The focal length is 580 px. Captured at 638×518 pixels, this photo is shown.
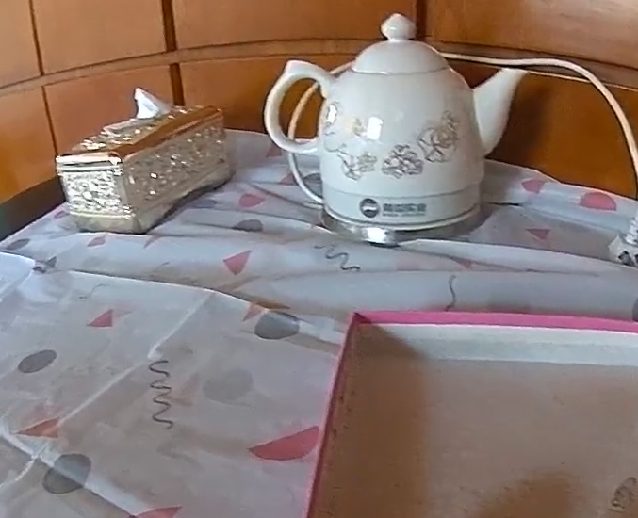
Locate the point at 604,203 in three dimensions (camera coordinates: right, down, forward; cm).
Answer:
(27.0, -6.7, 51.5)

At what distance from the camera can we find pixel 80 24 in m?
0.881

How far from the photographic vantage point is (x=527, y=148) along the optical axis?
57.6 cm

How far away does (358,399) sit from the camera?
0.310m

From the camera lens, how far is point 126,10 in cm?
81.2

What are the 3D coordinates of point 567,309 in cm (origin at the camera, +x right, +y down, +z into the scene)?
(17.2, 2.9, 37.8)

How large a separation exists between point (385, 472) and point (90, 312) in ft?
0.988

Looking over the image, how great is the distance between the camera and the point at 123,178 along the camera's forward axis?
0.573 meters

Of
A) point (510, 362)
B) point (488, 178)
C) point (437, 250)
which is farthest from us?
point (488, 178)

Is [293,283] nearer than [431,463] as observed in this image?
No

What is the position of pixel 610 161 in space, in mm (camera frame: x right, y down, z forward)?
(282, -113, 526)

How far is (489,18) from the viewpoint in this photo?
0.547 metres

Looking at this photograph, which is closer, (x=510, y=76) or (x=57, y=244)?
(x=510, y=76)

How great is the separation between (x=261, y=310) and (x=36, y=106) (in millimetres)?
913

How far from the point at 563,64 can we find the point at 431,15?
0.161 meters

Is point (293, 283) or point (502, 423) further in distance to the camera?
point (293, 283)

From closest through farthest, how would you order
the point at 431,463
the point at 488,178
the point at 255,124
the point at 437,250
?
the point at 431,463 → the point at 437,250 → the point at 488,178 → the point at 255,124

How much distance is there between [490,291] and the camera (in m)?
0.395

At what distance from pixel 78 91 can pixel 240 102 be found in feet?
1.239

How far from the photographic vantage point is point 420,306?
0.402 m

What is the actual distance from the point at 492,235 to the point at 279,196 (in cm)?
23.5

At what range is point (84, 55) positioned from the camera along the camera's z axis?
0.906 metres

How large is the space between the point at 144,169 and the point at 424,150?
29.2 centimetres
